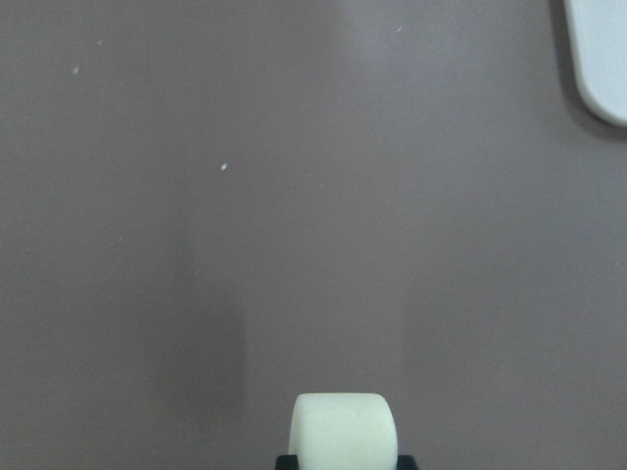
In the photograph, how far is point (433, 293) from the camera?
0.920ft

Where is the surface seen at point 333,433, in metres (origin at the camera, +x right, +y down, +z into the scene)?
(0.006, 0.062, 0.145)

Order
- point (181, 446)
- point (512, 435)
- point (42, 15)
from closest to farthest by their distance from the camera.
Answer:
point (181, 446) < point (512, 435) < point (42, 15)

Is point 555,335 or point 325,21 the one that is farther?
point 325,21

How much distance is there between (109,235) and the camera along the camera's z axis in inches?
10.52

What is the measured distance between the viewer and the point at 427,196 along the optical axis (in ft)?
0.97

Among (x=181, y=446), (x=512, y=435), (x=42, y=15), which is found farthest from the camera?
(x=42, y=15)

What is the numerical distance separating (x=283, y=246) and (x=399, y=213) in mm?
77

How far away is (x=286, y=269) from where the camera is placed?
0.899 ft

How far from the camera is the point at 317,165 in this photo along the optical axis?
293 millimetres

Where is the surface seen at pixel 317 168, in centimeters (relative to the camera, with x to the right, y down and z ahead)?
(0.3, -4.4, 29.3)

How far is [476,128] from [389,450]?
0.783 feet

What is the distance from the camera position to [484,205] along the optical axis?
0.983ft

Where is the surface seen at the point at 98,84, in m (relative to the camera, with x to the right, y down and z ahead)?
(-0.138, -0.098, 0.291)

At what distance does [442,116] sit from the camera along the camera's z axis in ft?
1.03

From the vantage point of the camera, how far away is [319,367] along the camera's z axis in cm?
26.2

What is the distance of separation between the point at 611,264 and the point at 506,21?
19.3 centimetres

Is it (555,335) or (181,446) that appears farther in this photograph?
(555,335)

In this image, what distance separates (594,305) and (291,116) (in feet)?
0.76

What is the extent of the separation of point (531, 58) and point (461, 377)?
0.24 meters

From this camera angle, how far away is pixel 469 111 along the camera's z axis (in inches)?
12.47

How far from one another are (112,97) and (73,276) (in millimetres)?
116

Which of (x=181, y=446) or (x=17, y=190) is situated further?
(x=17, y=190)
